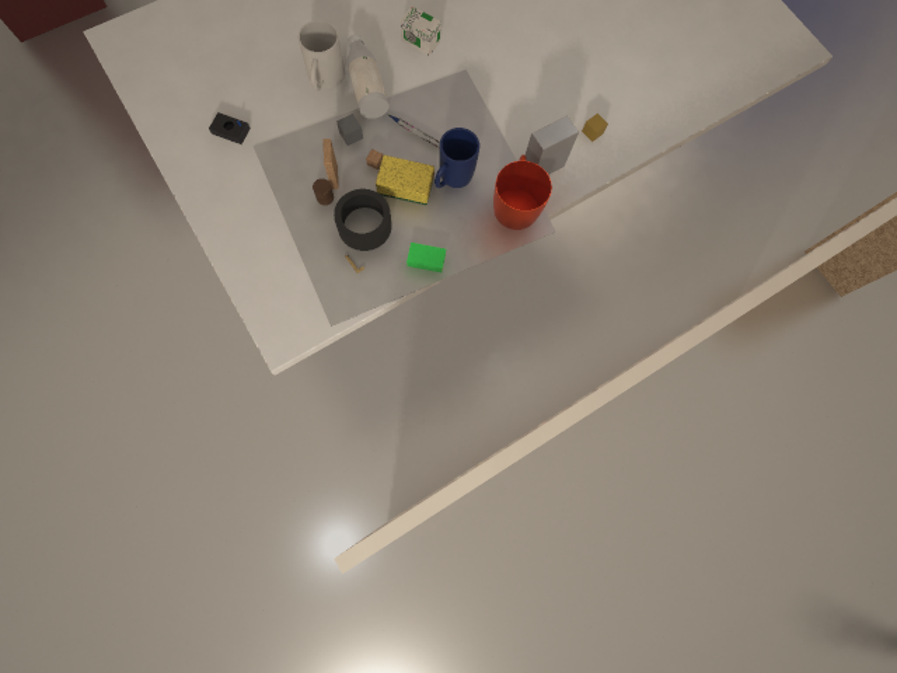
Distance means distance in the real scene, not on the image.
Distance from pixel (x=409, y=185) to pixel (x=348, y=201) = 0.116m
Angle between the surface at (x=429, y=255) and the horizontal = 0 deg
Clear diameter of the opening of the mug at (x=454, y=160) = 0.063m
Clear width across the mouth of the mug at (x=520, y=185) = 0.097m
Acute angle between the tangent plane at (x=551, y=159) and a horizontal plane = 90 deg
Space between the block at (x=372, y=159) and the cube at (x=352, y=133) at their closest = 0.042m
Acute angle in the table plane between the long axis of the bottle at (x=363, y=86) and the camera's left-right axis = 74 deg
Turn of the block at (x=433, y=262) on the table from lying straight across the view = 10 deg
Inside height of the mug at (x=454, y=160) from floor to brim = 0.087m
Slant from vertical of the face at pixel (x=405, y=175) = 90 deg
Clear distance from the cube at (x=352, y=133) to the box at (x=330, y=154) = 0.047m
